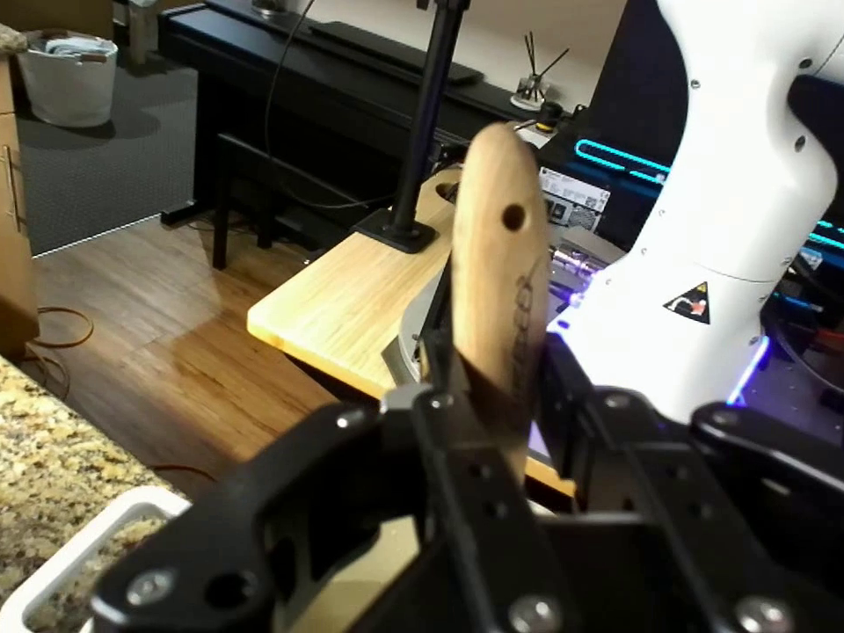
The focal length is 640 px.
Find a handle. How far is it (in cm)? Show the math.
Pixel: (500, 234)
Edges: (452, 301), (547, 301)
Apparent size = 547 − 452 = 95 px
Physical size ≈ 2.2 cm
Distance from the camera = focal length × physical size ÷ apparent size = 640 × 2.2 ÷ 95 = 14.8 cm
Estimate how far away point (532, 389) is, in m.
0.158
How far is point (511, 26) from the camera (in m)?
1.778
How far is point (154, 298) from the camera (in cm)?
203.9
